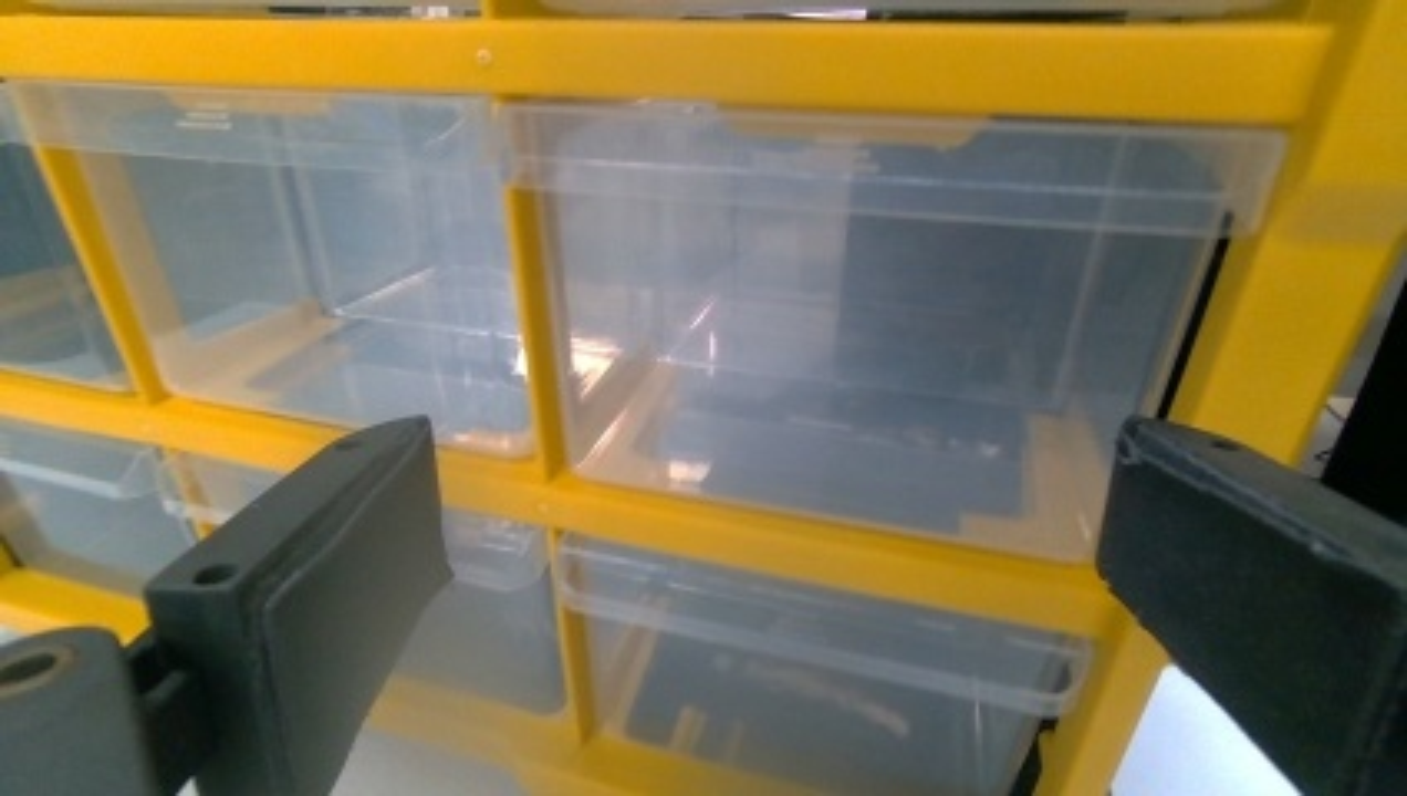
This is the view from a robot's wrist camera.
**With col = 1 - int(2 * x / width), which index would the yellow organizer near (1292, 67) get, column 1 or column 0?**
Column 0

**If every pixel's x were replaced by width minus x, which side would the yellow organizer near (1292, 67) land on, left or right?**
Left

